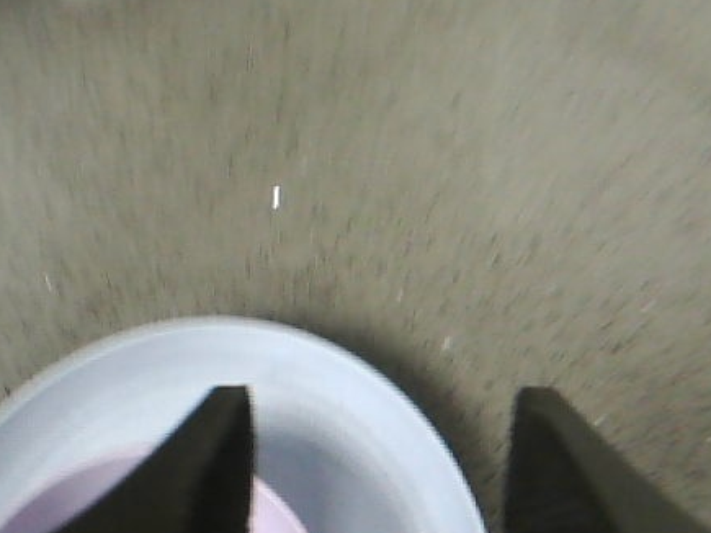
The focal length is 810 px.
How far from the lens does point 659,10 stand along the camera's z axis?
1.339 feet

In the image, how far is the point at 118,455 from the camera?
11.54 inches

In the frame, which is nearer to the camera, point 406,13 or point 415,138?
point 415,138

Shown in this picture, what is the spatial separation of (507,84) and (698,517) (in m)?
0.212

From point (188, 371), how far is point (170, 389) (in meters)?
0.010

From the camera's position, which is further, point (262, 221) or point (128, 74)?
point (128, 74)

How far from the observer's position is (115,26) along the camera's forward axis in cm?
41.7

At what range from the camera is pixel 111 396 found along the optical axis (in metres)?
0.325

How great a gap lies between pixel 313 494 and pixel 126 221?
15.2 cm

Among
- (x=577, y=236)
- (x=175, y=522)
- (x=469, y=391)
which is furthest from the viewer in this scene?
(x=577, y=236)

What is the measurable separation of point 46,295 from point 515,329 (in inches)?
8.07

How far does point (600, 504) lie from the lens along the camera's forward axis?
8.4cm

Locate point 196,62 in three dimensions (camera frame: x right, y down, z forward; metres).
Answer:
(-0.079, -0.102, 0.407)

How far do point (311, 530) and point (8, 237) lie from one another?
0.623 feet

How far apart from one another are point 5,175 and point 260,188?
119 mm

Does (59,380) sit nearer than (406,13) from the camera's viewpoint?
Yes

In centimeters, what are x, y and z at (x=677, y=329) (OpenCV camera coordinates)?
(13.8, 2.7, 34.5)

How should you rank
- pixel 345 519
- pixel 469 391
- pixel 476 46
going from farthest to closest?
pixel 476 46
pixel 469 391
pixel 345 519

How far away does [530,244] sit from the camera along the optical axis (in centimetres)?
36.2

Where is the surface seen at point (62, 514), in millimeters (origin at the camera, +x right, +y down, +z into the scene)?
(-97, 82, 278)

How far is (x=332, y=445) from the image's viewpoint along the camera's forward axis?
0.320 metres

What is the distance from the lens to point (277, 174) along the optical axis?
381 mm

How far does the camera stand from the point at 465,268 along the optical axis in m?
0.359
